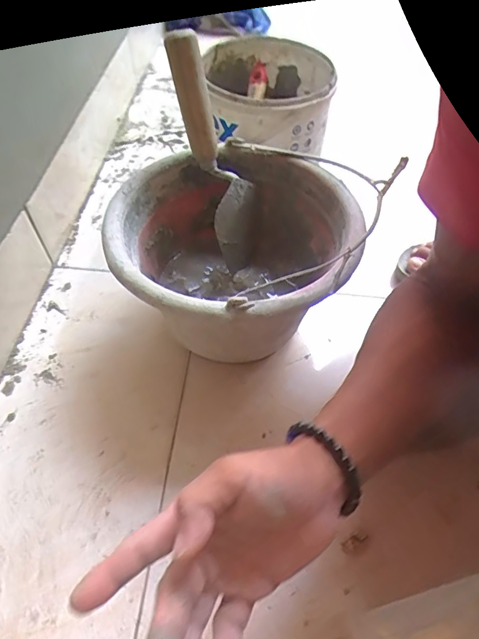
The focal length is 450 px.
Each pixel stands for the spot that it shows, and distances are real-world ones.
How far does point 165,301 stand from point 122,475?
0.184 m

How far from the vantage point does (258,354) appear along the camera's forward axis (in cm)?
52.4

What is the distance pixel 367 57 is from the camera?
673 mm

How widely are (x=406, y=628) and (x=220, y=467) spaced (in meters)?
0.125

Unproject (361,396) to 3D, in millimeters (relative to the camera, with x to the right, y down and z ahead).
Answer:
(87, 55, 324)

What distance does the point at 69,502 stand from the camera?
425mm

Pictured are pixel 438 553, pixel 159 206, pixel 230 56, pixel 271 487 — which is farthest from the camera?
pixel 230 56

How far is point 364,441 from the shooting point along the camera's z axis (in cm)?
30.6

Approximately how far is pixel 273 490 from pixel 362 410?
96mm

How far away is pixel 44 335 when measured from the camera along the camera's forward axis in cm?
53.6

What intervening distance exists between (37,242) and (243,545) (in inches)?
17.68

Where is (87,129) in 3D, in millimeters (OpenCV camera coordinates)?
(-226, -282, 676)

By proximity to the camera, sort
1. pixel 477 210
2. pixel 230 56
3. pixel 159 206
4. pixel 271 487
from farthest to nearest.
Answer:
pixel 230 56
pixel 159 206
pixel 477 210
pixel 271 487

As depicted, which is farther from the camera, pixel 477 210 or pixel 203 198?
pixel 203 198

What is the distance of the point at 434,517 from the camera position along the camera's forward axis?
1.426 feet

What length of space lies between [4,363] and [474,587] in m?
0.485

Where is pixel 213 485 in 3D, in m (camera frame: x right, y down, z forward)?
(-0.014, 0.091, 0.249)

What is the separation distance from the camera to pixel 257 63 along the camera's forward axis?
0.630 metres

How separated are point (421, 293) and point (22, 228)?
43.6 centimetres

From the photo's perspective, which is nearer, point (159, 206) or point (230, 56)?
point (159, 206)

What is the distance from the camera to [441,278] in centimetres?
38.4

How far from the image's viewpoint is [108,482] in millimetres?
438

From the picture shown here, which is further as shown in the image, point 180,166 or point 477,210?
point 180,166
